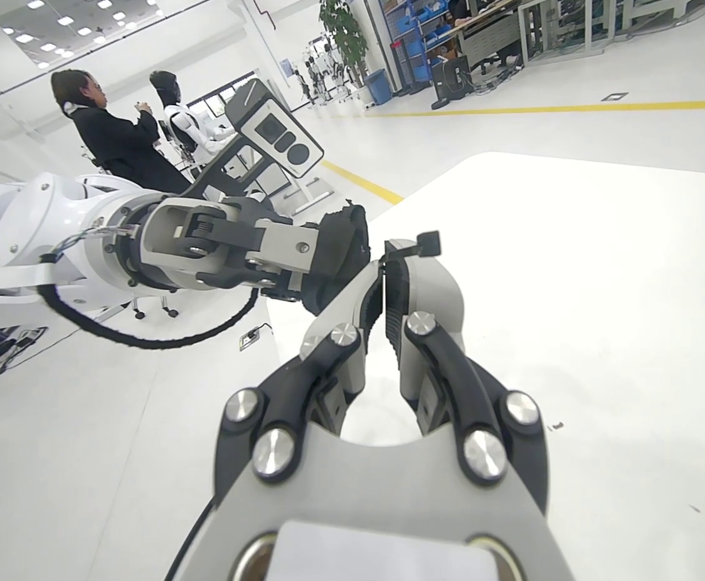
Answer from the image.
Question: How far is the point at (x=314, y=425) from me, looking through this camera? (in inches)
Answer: Approximately 2.8 inches.

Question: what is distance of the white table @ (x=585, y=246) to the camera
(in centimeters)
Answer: Roughly 31.0 centimeters from the viewpoint.

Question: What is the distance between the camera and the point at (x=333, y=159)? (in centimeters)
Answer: It's about 369.3 centimeters away.

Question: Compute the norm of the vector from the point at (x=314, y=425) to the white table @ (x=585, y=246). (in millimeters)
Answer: My estimate is 391 millimeters.

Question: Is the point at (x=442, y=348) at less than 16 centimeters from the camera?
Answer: Yes

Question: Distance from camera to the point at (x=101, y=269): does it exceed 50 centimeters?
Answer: No

